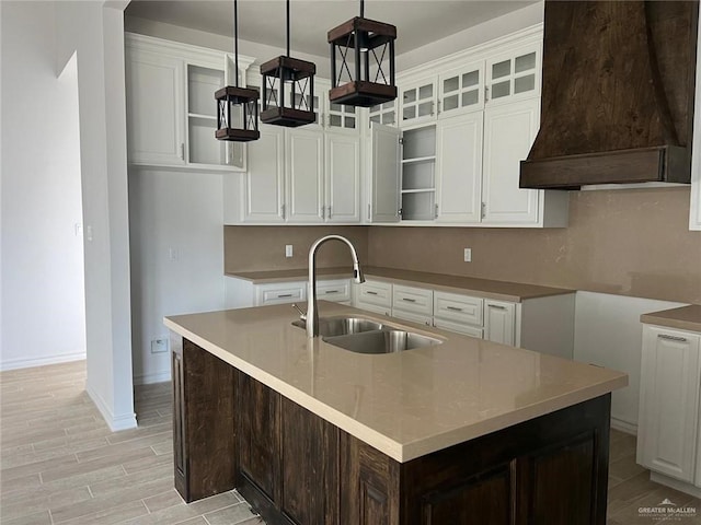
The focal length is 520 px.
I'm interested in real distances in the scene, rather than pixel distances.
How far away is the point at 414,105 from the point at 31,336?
13.6ft

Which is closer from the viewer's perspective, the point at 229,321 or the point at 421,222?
the point at 229,321

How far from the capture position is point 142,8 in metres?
4.01

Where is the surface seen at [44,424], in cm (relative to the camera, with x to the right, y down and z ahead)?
(-209, 111, 359)

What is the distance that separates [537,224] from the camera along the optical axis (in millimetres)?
3613

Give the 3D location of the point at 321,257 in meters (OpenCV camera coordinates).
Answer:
(-0.29, -0.05, 5.30)

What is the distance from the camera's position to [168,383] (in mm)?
4453

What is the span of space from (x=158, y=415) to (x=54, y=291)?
2.15 m

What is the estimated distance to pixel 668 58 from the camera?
2.79m

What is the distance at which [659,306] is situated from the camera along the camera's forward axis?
10.8 ft

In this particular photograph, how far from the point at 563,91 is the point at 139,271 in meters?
3.44

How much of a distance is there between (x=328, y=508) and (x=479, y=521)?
61 centimetres

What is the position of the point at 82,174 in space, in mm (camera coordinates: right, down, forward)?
(-2072, -682, 4059)

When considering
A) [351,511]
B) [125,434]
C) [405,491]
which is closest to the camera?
[405,491]

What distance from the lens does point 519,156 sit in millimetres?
3670

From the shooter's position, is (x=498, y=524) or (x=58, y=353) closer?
(x=498, y=524)

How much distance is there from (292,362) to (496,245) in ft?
9.53

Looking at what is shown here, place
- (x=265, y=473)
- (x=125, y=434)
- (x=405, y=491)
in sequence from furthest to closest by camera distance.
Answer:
(x=125, y=434) > (x=265, y=473) > (x=405, y=491)

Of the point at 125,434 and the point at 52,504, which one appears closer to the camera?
the point at 52,504

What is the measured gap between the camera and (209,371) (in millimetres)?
2572

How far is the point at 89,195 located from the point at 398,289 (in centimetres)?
252

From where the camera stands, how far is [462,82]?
13.4ft

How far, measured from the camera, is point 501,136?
3781 millimetres
